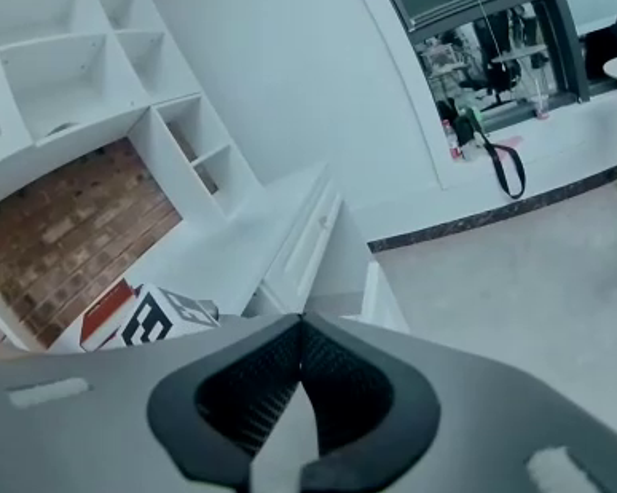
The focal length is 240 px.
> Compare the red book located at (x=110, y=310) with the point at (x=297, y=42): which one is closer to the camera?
red book located at (x=110, y=310)
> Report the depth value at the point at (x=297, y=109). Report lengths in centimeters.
103.3
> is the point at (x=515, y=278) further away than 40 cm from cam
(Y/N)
Y
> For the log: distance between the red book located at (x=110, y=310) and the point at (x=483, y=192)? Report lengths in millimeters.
1503
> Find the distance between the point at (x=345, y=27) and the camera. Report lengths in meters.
0.741
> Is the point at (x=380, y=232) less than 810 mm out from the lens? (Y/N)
N
